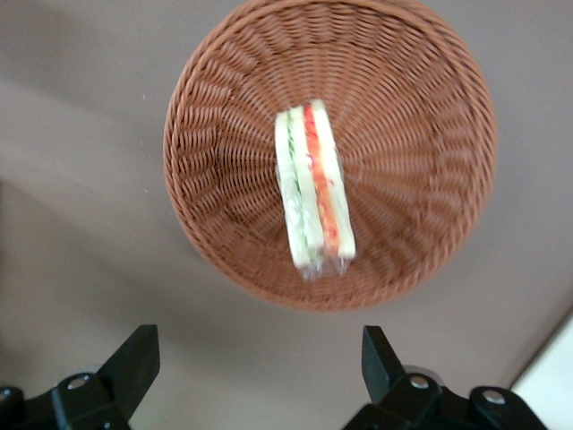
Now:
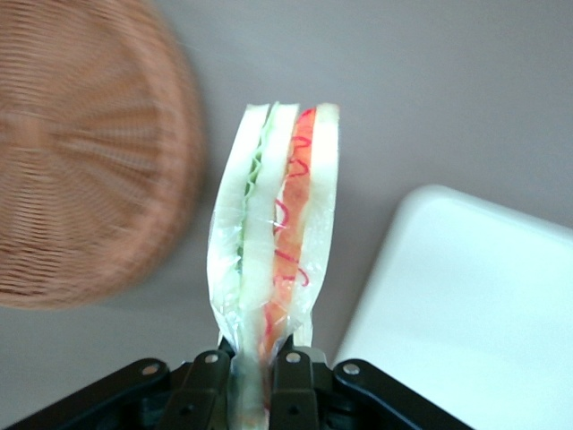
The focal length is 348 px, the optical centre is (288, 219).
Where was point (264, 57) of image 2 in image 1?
[543, 118]
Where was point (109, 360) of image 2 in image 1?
[327, 353]
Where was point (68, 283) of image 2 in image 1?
[339, 293]
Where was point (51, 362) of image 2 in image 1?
[276, 348]
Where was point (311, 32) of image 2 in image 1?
out of view
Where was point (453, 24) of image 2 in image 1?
out of view
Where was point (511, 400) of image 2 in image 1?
out of view
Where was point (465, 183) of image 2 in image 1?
out of view
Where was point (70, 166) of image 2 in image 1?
hidden
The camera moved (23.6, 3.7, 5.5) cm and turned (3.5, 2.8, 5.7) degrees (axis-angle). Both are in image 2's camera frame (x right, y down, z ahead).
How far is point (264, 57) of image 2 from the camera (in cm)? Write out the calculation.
Same point in image 1: (543, 118)
Lens distortion: small
With the camera's turn undone = (543, 118) rotated by (-3.5, -2.8, -5.7) degrees = (504, 121)
Parallax in x = 504 - 264 = 240 px
Pixels from centre = 504 - 288 = 216 px
Depth = (focal length · move right - pixels from centre · move ahead) / parallax = (348 · 23.6 - 216 · 5.5) / 240 = (8212.8 - 1188) / 240 = 7024.8 / 240 = 29.3 cm
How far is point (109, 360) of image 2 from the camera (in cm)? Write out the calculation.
Same point in image 1: (327, 353)
Lens distortion: small
With the camera's turn undone = (327, 353) rotated by (-3.5, -2.8, -5.7) degrees = (325, 373)
Parallax in x = 325 - 109 = 216 px
Pixels from centre = 325 - 288 = 37 px
Depth = (focal length · move right - pixels from centre · move ahead) / parallax = (348 · 23.6 - 37 · 5.5) / 216 = (8212.8 - 203.5) / 216 = 8009.3 / 216 = 37.1 cm
